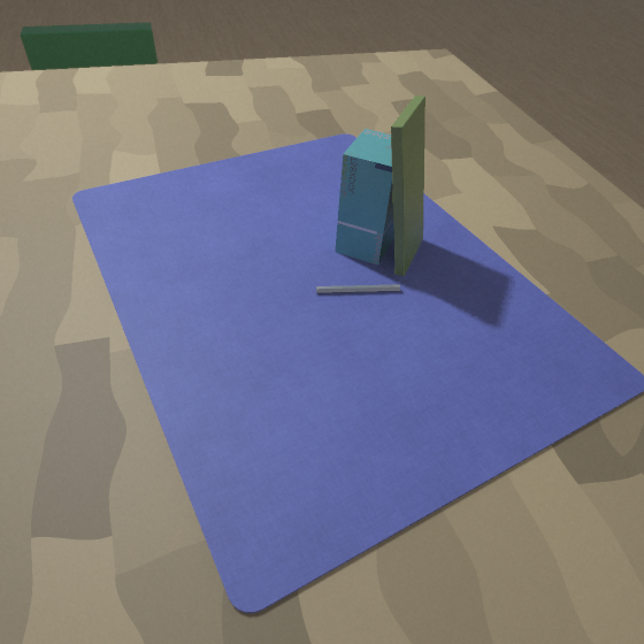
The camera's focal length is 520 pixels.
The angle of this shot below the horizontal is 46°.
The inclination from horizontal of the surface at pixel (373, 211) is 90°.
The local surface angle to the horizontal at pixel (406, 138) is 80°.
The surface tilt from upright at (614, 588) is 90°.
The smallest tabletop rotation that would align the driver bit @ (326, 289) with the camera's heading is 82°.
